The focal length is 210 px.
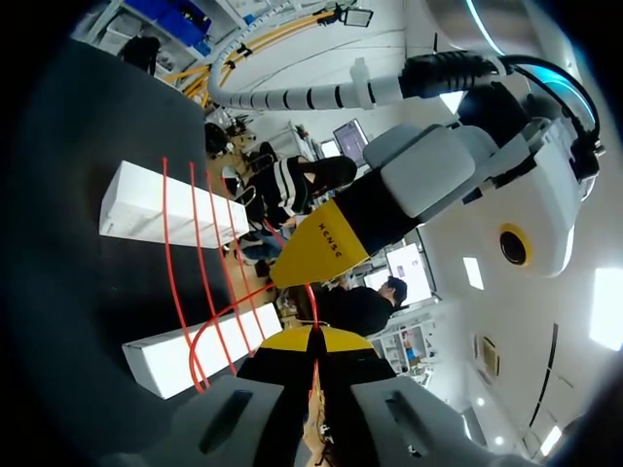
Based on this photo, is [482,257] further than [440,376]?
No

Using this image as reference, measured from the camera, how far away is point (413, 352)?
12.197 ft

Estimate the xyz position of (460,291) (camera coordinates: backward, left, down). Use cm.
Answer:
(-352.0, -310.4, 114.4)

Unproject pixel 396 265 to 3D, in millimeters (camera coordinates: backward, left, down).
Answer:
(-2048, -845, 284)

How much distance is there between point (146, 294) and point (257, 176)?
1.004 metres

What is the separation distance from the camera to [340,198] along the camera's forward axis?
0.074m

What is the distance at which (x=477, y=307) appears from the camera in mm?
2782

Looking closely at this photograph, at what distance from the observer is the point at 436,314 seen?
3795mm

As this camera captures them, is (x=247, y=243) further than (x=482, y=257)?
No

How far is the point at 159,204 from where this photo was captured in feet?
0.691

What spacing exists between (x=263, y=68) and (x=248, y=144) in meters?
1.124

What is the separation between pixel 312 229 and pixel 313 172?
42.14 inches

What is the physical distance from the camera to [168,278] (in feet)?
0.953

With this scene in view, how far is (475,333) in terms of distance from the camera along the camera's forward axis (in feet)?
9.566

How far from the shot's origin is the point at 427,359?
359.0 centimetres

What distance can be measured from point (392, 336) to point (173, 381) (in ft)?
15.378

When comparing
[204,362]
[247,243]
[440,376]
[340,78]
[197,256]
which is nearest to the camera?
[204,362]

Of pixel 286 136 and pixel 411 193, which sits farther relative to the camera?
pixel 286 136

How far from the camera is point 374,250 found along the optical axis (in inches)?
2.82

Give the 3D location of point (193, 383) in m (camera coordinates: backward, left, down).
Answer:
(-0.160, 0.143, 0.169)

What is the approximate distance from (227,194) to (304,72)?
1781mm

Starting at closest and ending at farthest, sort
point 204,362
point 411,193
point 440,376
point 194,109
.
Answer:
point 411,193
point 204,362
point 194,109
point 440,376

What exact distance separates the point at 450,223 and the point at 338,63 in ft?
10.897
